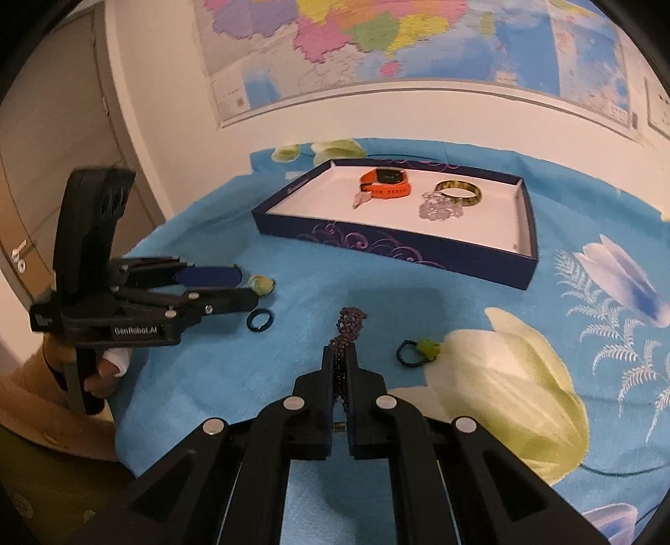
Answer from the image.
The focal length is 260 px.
Q: Pixel (148, 447) — depth, in centimetres? Number only.
A: 12.3
Q: how much further is pixel (321, 86) than the navy tray seen at (419, 247) from the cam
Measure in centimetres. Number only.
A: 17.9
Q: Which sits in front relative to the camera, the desk seen at (307, 496) or pixel (251, 188)?
A: desk seen at (307, 496)
